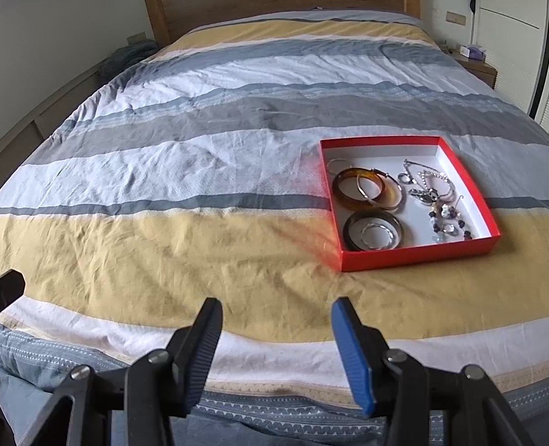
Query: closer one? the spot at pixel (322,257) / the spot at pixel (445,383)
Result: The spot at pixel (445,383)
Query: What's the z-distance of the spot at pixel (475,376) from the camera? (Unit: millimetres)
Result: About 57mm
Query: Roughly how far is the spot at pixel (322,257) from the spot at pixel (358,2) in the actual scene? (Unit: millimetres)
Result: About 1823mm
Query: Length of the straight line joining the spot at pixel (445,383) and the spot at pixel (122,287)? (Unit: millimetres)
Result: About 335mm
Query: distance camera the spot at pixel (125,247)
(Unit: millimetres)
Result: About 340mm
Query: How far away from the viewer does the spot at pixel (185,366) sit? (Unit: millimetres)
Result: About 71mm
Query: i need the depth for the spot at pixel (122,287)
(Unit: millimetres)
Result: About 295mm
